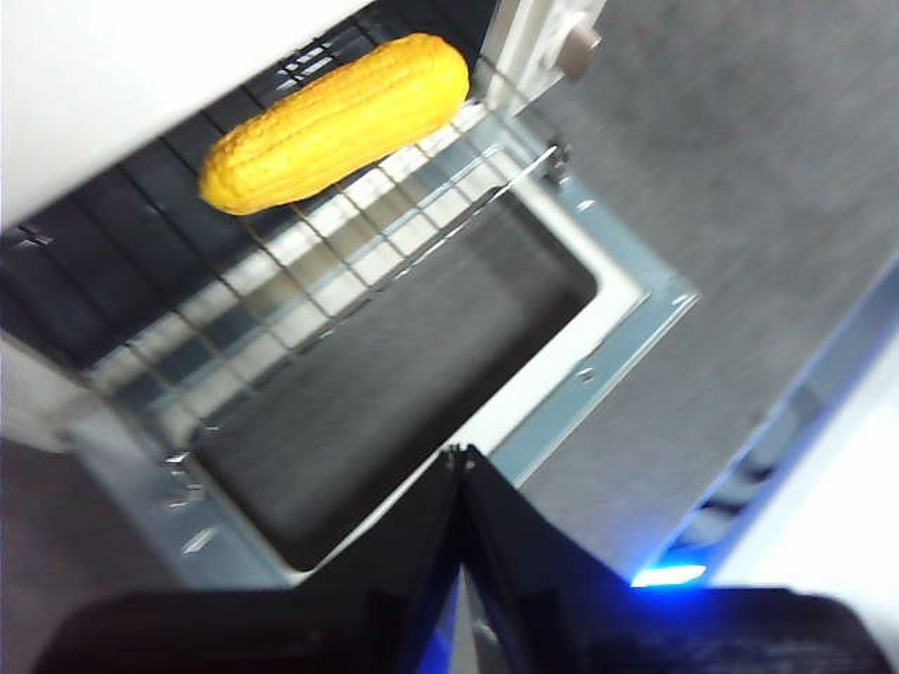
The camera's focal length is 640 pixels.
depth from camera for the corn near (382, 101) It's 29.2 centimeters away.
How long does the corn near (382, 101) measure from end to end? About 13.8 centimeters, I think.
